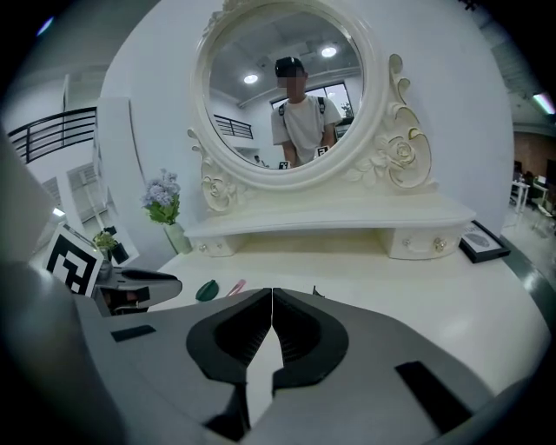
Operator: What's the distance to pixel x=274, y=238 from the camera position? (Unit: m)
Robot: The camera sees pixel x=274, y=238 at a depth of 0.400 metres.
Operator: How far is pixel x=355, y=187 from where the picture was taken? (Unit: m)
Robot: Pixel x=355, y=187 is at a depth of 0.270 metres.
Operator: dist pixel x=373, y=270 to pixel x=304, y=215? (Unit: m)
Robot: Taking depth into account, pixel x=373, y=270 and pixel x=304, y=215 are 0.171 metres apart.
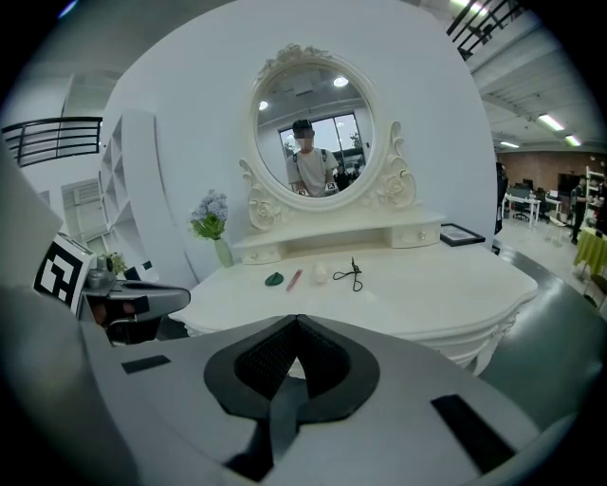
Operator: What's the distance to pixel x=410, y=270 from the camera position? (Unit: m)
Robot: The camera sees pixel x=410, y=270 at a depth of 0.291 metres.
Operator: How far is pixel x=222, y=307 from where the picture was taken? (Unit: m)
Robot: Pixel x=222, y=307 is at a depth of 0.328 metres.
Operator: dist pixel x=287, y=247 to pixel x=325, y=244? (Unit: m)
Robot: Taking depth into account, pixel x=287, y=247 and pixel x=325, y=244 are 0.156 metres apart.
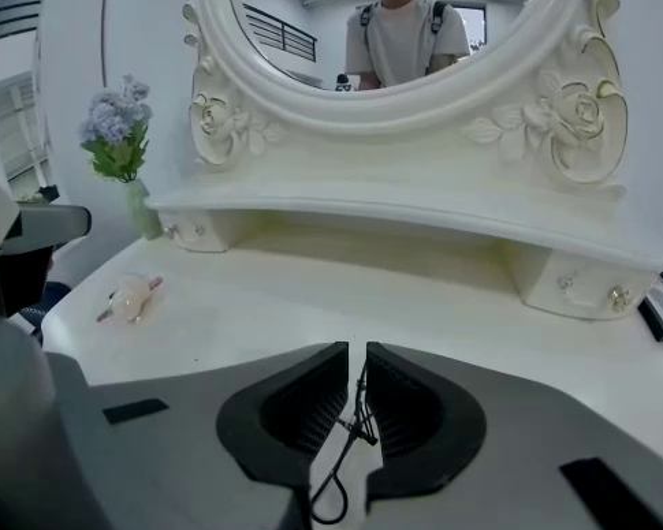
Operator: What's the distance to pixel x=352, y=267 from the camera position? (Unit: m)
Robot: The camera sees pixel x=352, y=267 at a depth of 0.242 metres.
Operator: How far is pixel x=312, y=340 from where the picture was taken? (Unit: m)
Robot: Pixel x=312, y=340 is at a depth of 0.172 metres.
Operator: dist pixel x=529, y=127 to pixel x=352, y=267? (Unit: m)
Robot: Taking depth into account, pixel x=529, y=127 and pixel x=352, y=267 are 0.262 metres apart.
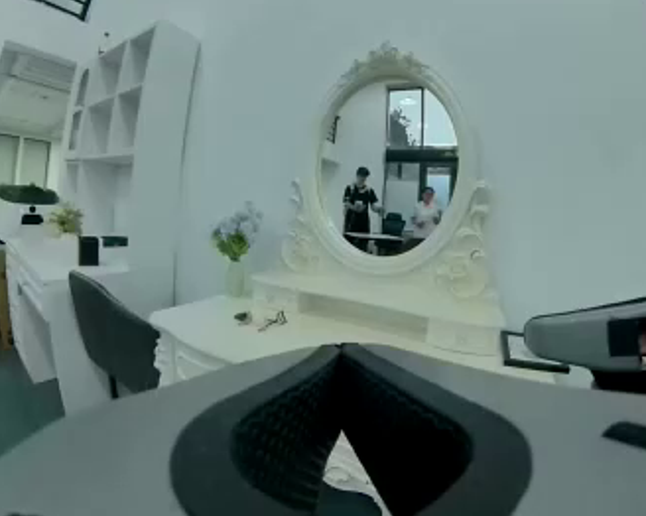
Operator: What's the distance to pixel x=542, y=144 from the camera position? (Unit: m)
Robot: The camera sees pixel x=542, y=144 at a depth of 0.648 metres.
Operator: How far is pixel x=253, y=300 from where the picture was taken? (Unit: m)
Robot: Pixel x=253, y=300 is at a depth of 1.003 metres.
Operator: dist pixel x=170, y=306 to pixel x=542, y=144? (Unit: m)
Robot: Taking depth into account, pixel x=170, y=306 and pixel x=542, y=144 are 1.615 metres apart.
